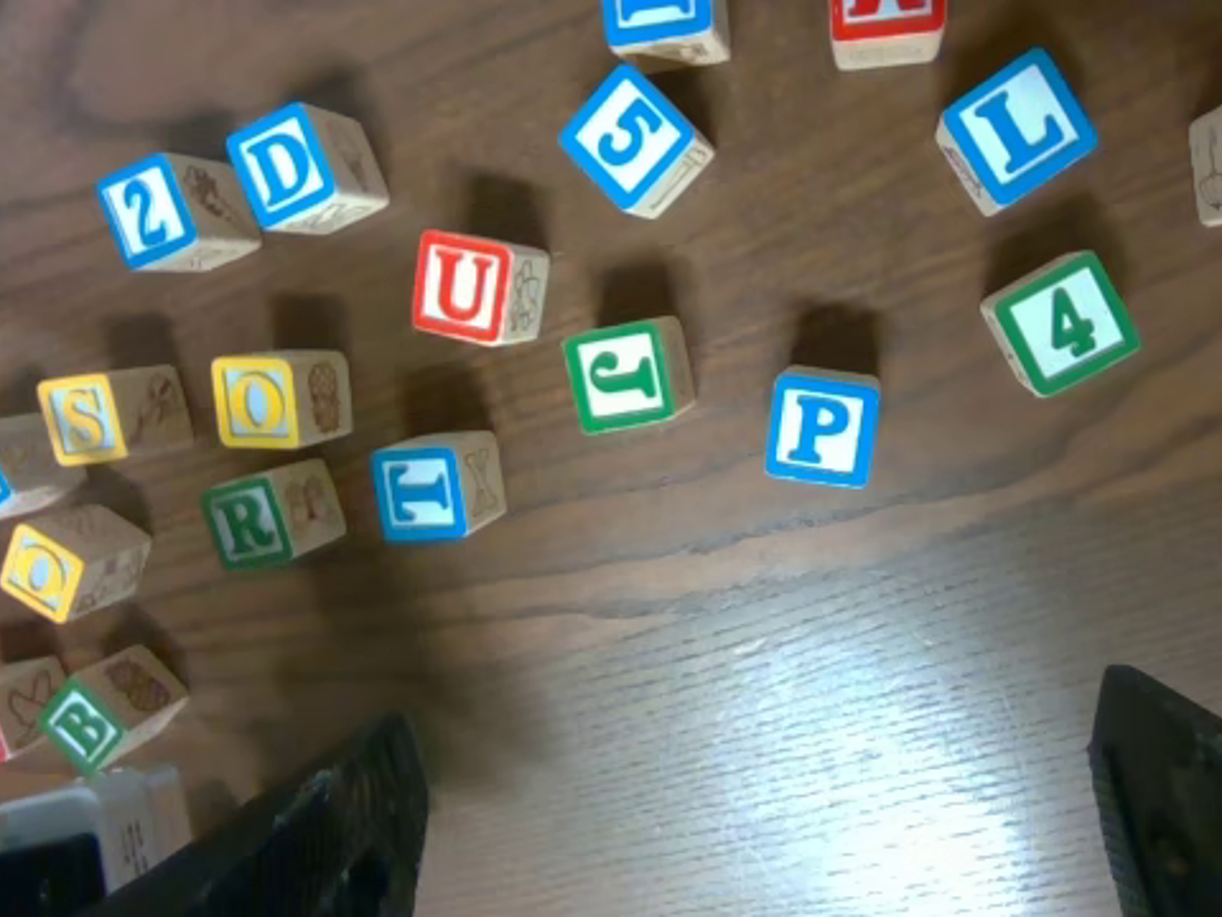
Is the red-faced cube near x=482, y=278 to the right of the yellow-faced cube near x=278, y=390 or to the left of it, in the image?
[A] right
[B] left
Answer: A
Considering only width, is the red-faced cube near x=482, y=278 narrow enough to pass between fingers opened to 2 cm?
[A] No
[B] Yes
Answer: A
